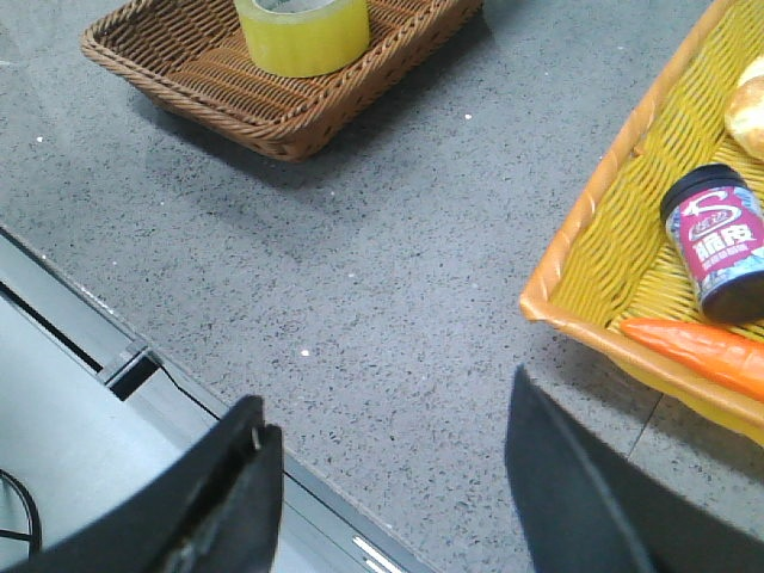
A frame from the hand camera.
Operator: How far forward until the jaws are level with the can?
1. 21.7 centimeters
2. 13.6 centimeters
3. 34.4 centimeters
4. 54.6 centimeters
Robot: 1
Operator: Give the lateral move that would center the gripper on the carrot.
1. left: 16.4 centimeters
2. right: 16.4 centimeters
Robot: 2
Operator: how much further does the gripper need to advance to be level with the carrot
1. 15.5 centimeters
2. 29.7 centimeters
3. 109.1 centimeters
4. 57.0 centimeters
Robot: 1
Operator: Relative to my fingertips, how far to the side is the can?
1. left: 17.5 centimeters
2. right: 17.5 centimeters
Robot: 2
